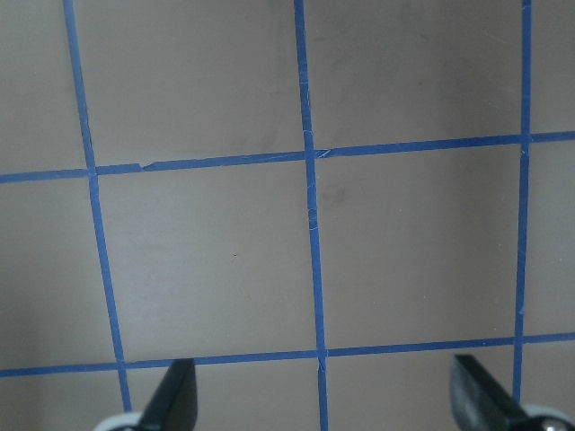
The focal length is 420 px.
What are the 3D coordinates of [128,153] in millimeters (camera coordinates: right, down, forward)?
(-180, -70, 465)

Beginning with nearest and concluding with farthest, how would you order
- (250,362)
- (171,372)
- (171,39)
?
1. (171,372)
2. (171,39)
3. (250,362)

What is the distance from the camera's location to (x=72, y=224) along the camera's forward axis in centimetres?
48.1

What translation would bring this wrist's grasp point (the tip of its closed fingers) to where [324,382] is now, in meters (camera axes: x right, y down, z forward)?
(0.032, 0.146, 0.352)

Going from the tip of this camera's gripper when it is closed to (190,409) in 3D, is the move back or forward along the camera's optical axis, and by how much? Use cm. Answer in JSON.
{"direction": "back", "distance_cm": 2.3}

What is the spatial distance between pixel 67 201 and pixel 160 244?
11.5cm

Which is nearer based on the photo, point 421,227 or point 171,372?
point 171,372

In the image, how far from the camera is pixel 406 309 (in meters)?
0.494

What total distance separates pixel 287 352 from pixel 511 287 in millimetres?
275

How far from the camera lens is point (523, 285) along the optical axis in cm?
48.7

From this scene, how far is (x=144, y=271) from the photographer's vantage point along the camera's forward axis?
48.9 centimetres

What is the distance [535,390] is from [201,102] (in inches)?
20.63

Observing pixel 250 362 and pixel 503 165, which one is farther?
pixel 250 362

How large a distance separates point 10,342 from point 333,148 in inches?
17.90

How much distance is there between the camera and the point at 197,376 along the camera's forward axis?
51.3 centimetres

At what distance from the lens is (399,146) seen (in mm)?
461

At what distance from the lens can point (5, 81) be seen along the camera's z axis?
45.3cm

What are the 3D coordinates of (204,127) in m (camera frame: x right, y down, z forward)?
(-0.093, -0.097, 0.459)

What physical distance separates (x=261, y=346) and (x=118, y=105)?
322 millimetres

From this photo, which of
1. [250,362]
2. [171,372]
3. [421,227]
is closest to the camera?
[171,372]

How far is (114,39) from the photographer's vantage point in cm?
44.4

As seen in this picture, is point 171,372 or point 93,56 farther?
point 93,56

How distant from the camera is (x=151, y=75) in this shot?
0.451 meters

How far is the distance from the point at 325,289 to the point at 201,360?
0.175 meters

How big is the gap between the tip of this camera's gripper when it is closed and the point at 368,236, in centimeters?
33.0

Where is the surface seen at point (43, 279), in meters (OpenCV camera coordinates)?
(-0.290, 0.076, 0.492)

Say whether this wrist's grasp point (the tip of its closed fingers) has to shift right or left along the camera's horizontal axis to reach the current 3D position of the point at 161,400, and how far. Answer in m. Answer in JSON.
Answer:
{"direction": "left", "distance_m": 0.048}
